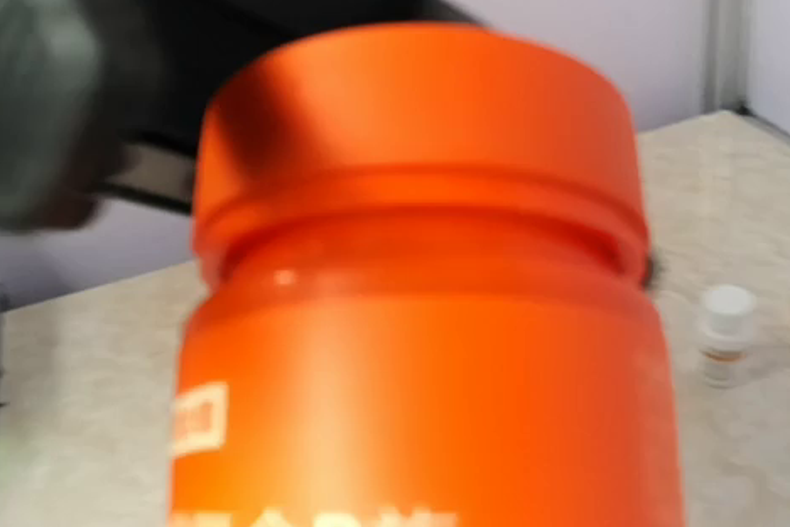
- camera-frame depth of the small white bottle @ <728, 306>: 489 millimetres
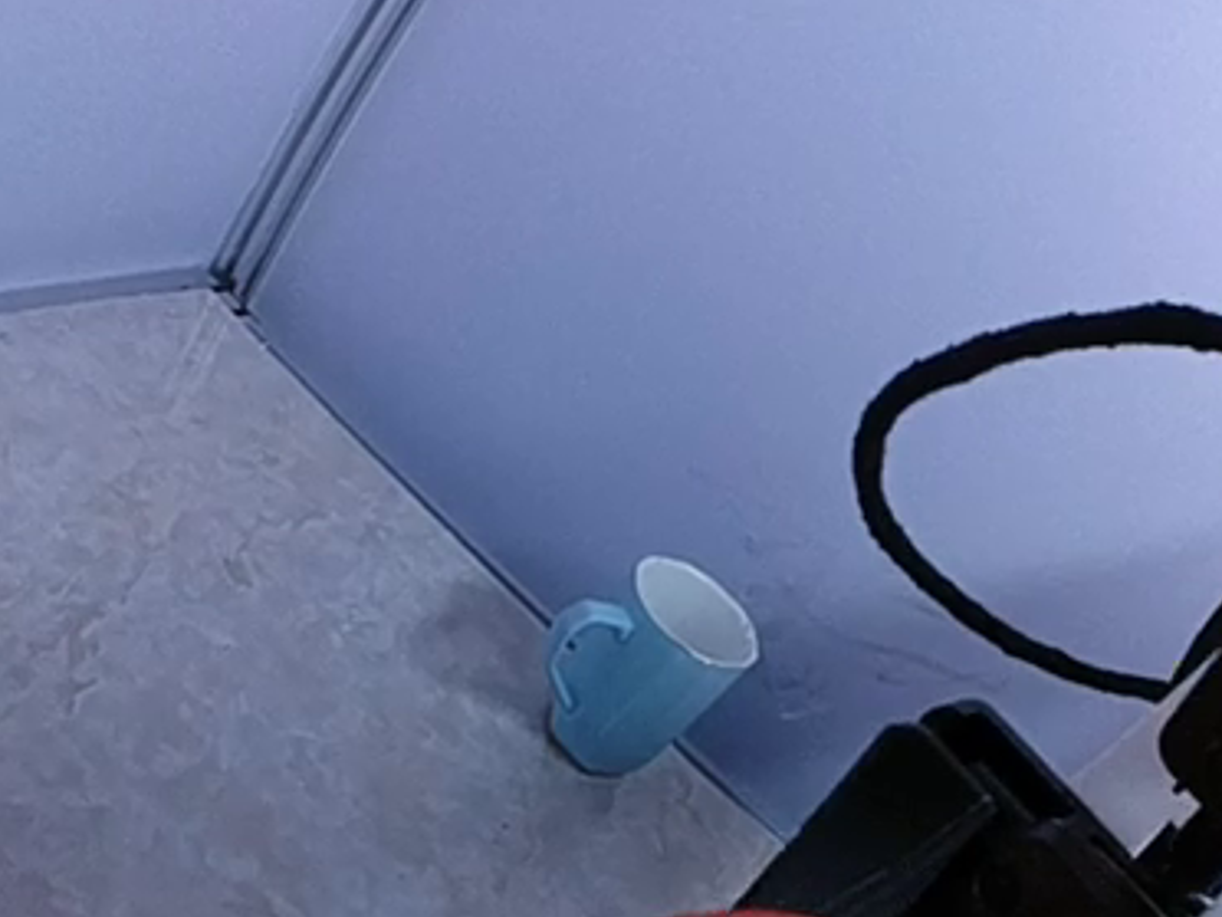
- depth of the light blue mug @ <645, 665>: 601 millimetres
